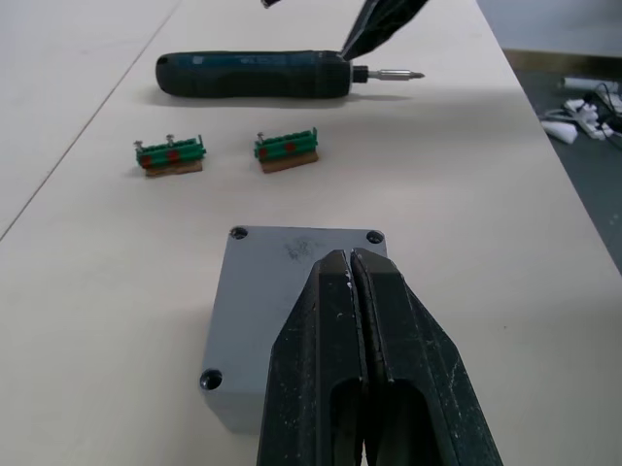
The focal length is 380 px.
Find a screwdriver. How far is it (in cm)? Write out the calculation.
Position in the image: (305, 73)
Opposite edges: (289, 51), (289, 96)
Size in pixels = 96 - 51 = 45 px
True size: about 3.7 cm
Distance from the camera = focal length * true size / size in pixels = 380 * 3.7 / 45 = 31.2 cm
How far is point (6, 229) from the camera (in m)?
0.249
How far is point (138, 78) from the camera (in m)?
0.376
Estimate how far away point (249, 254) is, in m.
0.168
